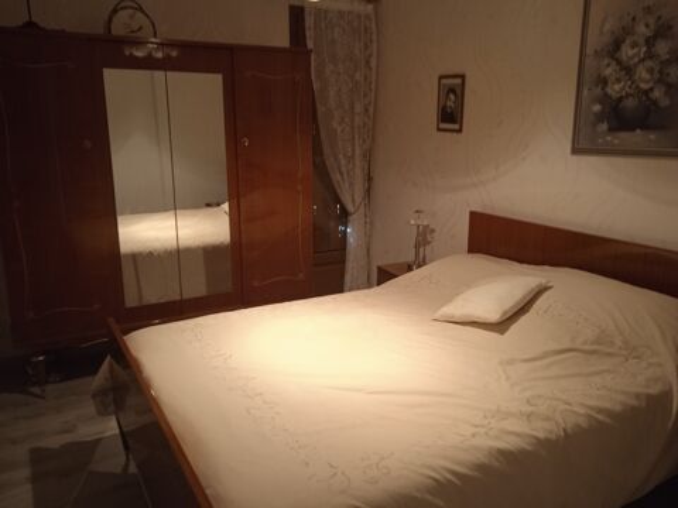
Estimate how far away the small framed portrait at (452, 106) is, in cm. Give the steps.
Endpoints: (451, 74), (450, 132)
Real span ≈ 35.6 cm
Span in the image = √((451 − 450)² + (132 − 74)²) = 58 px
Focal length ≈ 550 px
Distance = focal length × real span ÷ span in the image = 550 × 35.6 ÷ 58 = 337.6 cm
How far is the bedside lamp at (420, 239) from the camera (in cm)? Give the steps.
Endpoints: (418, 208), (419, 267)
Real span ≈ 38.5 cm
Span in the image = √((419 − 418)² + (267 − 208)²) = 59 px
Distance = focal length × real span ÷ span in the image = 550 × 38.5 ÷ 59 = 358.9 cm
